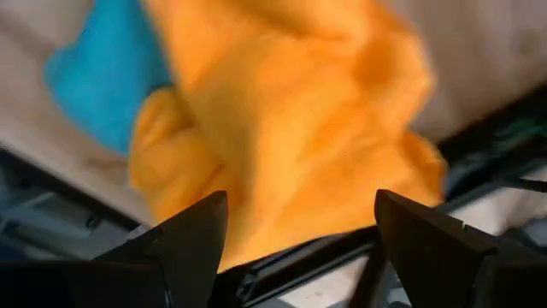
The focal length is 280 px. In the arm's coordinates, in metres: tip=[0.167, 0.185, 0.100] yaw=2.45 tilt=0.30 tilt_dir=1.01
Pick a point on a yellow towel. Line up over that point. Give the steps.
Yellow towel: at (274, 128)
Spot straight below the gripper: (293, 131)
Offset right in the image ≈ -0.010 m
Offset up in the image ≈ 0.005 m
Image right, in the arm's axes = (cos(yaw), sin(yaw)) = (cos(2.45), sin(2.45)) = (-0.770, 0.638)
Image up, in the arm's axes = (-sin(yaw), cos(yaw)) = (-0.638, -0.770)
Move = offset right * image right + offset up * image up = -0.010 * (-0.770, 0.638) + 0.005 * (-0.638, -0.770) = (0.005, -0.010) m
New position = tip + move = (0.167, 0.185) + (0.005, -0.010) = (0.172, 0.175) m
Distance to move = sqrt(0.005^2 + (-0.010)^2) = 0.011 m
Lined up already (within 0.02 m)? 0.011 < 0.02, so yes
